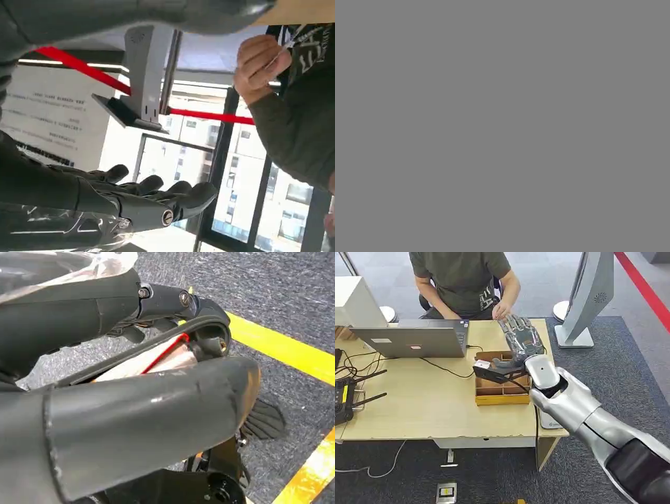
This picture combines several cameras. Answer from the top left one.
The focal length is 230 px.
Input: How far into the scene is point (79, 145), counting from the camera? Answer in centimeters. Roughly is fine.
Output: approx. 327 centimeters
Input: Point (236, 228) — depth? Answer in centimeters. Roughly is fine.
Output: approx. 332 centimeters
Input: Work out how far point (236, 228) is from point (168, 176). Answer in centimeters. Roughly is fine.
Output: approx. 127 centimeters
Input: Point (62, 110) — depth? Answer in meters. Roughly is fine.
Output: approx. 3.51 meters
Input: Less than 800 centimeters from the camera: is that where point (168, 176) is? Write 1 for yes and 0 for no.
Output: 1
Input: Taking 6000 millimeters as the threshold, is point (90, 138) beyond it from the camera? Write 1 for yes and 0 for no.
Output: 0
